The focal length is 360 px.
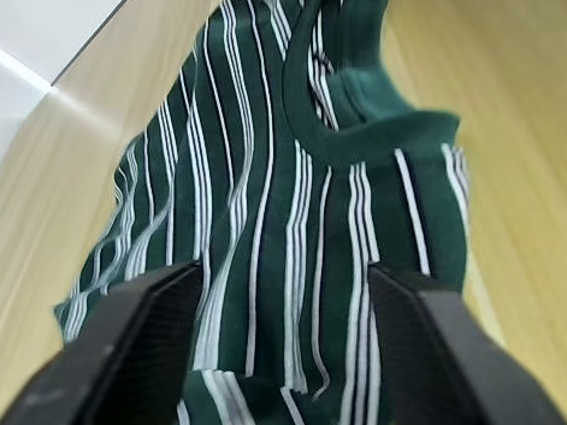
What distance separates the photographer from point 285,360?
13.2cm

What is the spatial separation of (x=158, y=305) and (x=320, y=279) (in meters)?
0.078

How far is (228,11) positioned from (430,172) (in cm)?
25.3

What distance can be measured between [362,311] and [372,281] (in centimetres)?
2.9

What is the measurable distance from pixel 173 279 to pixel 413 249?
80 millimetres

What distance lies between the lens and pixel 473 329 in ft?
0.208

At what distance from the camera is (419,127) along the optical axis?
0.471 feet

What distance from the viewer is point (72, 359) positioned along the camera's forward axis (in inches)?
2.23

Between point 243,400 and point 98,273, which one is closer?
point 243,400

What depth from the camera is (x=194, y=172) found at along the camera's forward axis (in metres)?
0.238

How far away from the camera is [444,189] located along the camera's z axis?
12.8 centimetres

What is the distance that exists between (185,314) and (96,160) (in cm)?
39.3

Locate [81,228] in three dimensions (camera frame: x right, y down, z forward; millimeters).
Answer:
(-198, 16, 353)

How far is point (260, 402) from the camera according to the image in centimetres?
12.6

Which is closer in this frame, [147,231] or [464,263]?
[464,263]

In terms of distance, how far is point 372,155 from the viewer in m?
0.149

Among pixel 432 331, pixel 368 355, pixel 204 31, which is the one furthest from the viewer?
pixel 204 31

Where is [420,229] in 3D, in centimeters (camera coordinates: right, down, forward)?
(4.7, 0.6, 12.5)

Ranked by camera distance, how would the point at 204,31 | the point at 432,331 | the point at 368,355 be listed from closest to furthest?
the point at 432,331
the point at 368,355
the point at 204,31

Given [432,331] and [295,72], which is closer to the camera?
[432,331]

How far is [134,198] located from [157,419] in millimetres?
242

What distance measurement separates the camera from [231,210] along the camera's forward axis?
19.0 centimetres

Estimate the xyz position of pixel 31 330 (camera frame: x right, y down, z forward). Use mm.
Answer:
(-217, 102, 307)
